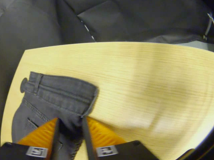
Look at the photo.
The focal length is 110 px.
Find the distance between the wooden table at pixel (156, 86) and the camera. Answer in millimetres.
118mm
Between the spot at (69, 128) and the spot at (53, 43), how much farther out is the latter? Answer in millimetres.
330mm
In three-dimensional space, how far apart are the wooden table at pixel (156, 86) and the spot at (38, 19)? Answer in millimetres.
548mm
Check if the spot at (105, 6) is closer to camera than the spot at (96, 61).
no
Who's closer to the camera, the spot at (104, 52) or the spot at (38, 19)?
the spot at (104, 52)
Checking: how far is the spot at (66, 0) from my camera right now? Answer in millimetres.
434mm
